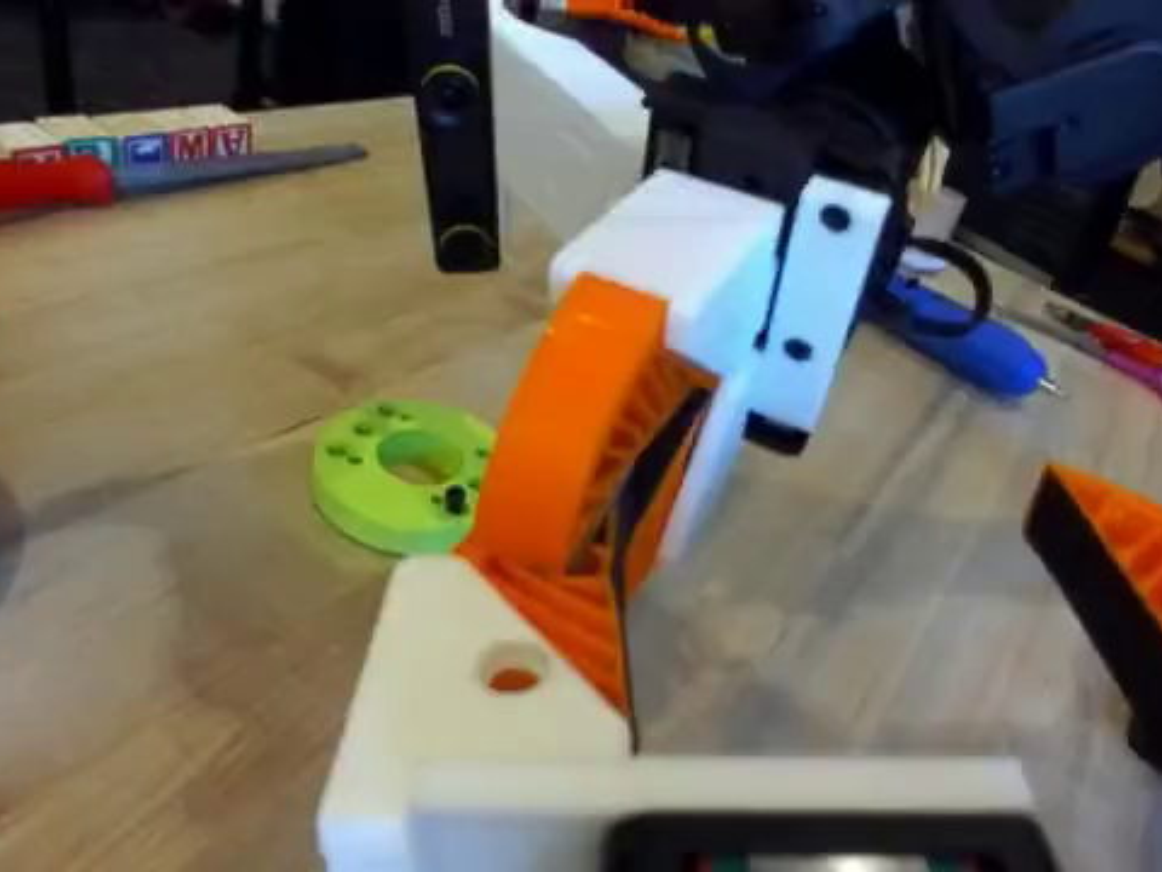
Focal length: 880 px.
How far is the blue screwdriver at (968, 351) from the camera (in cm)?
62.0
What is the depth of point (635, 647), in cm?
36.0
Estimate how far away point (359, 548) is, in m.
0.359
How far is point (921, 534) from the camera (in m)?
0.488
